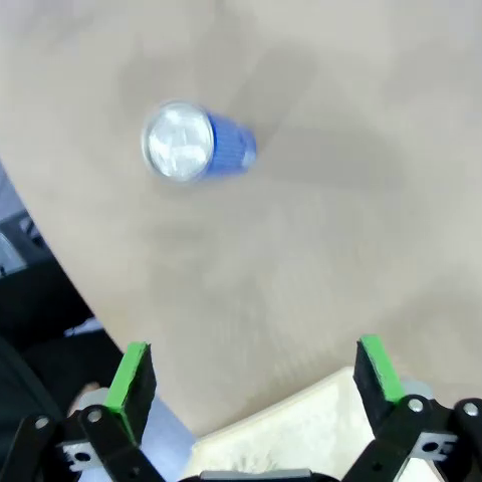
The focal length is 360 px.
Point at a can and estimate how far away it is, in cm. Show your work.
Position in the image: (190, 143)
Opposite edges: (184, 181), (211, 113)
Size in pixels = √((211 - 184)² + (181 - 113)²) = 73 px
Actual size ≈ 4.9 cm
Depth = focal length · actual size / size in pixels = 360 · 4.9 / 73 = 24.2 cm
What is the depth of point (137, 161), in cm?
37.9
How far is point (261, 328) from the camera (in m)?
0.39
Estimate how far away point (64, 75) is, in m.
0.38
